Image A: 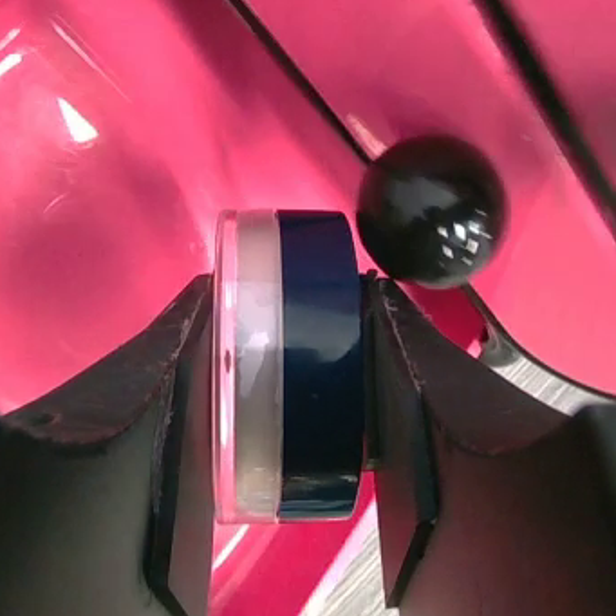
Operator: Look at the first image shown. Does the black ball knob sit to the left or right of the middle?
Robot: right
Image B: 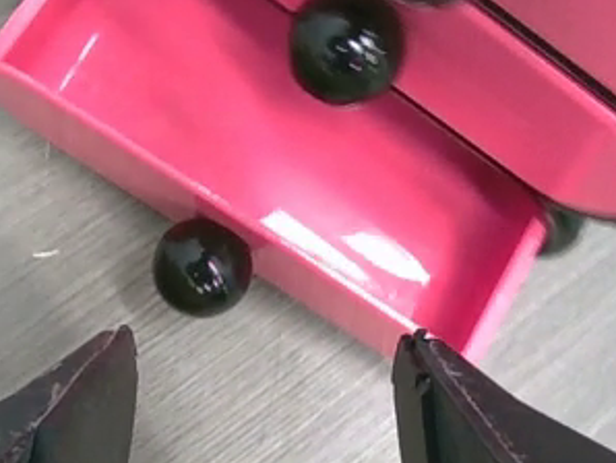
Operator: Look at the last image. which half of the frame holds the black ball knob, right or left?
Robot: left
